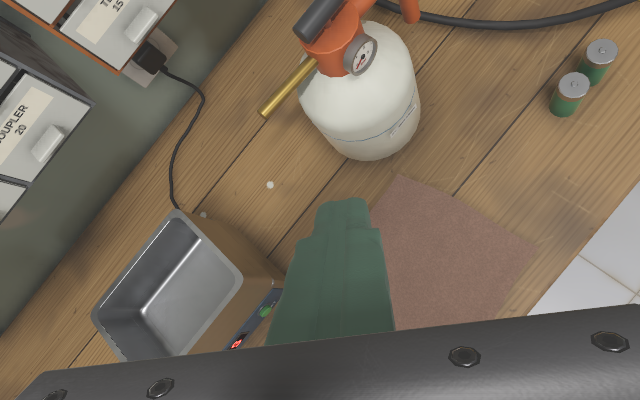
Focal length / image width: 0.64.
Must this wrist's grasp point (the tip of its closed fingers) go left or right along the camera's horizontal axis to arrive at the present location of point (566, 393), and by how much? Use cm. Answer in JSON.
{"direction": "right", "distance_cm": 2.1}

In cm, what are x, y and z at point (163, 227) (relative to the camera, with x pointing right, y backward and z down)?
(-19.6, -52.0, 3.4)

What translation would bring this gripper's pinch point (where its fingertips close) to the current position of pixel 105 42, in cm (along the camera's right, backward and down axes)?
(-21.8, -21.5, -16.2)

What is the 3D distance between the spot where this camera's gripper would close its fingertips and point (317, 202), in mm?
430

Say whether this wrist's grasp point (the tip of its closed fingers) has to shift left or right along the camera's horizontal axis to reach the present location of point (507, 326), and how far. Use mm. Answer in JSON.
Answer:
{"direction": "right", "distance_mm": 19}

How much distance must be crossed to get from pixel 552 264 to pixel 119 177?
0.684 metres

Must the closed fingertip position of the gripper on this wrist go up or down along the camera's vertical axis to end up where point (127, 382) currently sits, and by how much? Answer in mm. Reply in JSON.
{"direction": "down", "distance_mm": 22}

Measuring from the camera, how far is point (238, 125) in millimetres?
689

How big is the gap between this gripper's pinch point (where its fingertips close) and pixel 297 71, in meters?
0.276

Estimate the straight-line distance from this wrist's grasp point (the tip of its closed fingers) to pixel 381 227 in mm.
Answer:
395

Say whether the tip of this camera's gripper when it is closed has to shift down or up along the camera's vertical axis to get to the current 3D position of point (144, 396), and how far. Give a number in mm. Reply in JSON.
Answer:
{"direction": "down", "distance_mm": 22}

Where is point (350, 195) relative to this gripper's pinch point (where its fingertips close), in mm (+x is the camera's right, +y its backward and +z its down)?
(33, -416, -17)

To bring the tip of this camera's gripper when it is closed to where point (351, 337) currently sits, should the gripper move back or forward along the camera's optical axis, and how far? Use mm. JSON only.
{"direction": "back", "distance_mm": 111}

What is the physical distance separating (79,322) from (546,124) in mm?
778

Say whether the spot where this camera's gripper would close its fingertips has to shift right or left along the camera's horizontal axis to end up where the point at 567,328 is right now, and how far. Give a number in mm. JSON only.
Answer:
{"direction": "right", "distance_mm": 27}

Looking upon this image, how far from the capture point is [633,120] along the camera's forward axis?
0.509 meters

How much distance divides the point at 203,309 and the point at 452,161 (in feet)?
1.283

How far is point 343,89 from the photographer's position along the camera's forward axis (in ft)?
1.489

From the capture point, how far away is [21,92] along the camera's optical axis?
372 millimetres

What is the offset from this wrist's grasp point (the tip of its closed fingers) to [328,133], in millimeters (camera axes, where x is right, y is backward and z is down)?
(-1, -335, -94)
